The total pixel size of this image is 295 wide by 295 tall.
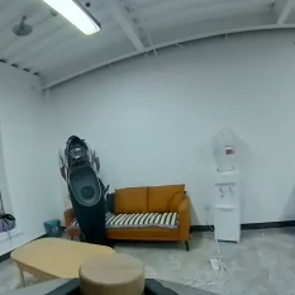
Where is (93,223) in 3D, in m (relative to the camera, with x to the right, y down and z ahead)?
(-0.633, 0.889, 2.098)

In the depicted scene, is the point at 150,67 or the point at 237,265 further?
the point at 150,67

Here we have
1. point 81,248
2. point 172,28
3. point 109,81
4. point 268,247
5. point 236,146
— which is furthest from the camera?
point 109,81

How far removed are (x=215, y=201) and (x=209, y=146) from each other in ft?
2.533

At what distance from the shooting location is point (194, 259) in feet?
6.129

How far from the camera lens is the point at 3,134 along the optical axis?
2.412m

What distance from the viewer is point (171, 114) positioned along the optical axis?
2850 millimetres

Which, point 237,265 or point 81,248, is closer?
point 81,248

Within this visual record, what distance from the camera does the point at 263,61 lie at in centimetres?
256.8

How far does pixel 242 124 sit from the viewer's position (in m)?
2.605

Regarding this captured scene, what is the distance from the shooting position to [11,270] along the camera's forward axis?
1.699 metres

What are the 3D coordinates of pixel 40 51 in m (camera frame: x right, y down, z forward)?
(-1.538, -1.523, 2.594)

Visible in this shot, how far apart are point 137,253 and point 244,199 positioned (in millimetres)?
1630

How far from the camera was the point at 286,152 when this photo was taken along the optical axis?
2431 mm

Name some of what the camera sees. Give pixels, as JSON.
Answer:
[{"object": "matt tan cap", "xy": [110, 276]}]

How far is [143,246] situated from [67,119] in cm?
245.2

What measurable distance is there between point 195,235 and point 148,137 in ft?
5.110

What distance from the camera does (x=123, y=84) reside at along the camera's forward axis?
10.046 feet
